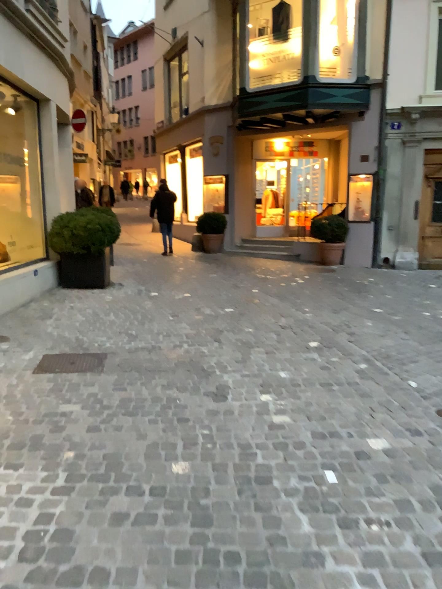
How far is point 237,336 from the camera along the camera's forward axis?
4785mm

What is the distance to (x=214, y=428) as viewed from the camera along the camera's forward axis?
2.84 m

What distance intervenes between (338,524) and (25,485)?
137 centimetres

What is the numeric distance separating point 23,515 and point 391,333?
12.7ft

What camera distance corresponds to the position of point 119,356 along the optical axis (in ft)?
13.4

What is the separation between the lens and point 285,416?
9.88 feet

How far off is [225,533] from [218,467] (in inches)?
20.0

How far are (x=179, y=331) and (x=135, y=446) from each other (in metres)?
2.34

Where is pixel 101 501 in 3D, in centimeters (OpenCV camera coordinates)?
(-51, 91, 210)

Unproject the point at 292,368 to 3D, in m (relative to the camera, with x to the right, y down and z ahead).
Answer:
(0.57, 0.63, 3.89)

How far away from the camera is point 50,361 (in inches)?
154

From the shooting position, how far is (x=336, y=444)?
8.74ft

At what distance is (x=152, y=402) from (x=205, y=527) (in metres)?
1.28

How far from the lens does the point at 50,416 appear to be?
2922mm

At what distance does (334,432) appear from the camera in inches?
110

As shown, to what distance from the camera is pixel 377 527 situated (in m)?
1.98

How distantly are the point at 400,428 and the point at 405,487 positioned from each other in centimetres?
65

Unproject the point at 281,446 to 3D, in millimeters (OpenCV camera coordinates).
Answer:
(327, 853, 2645)
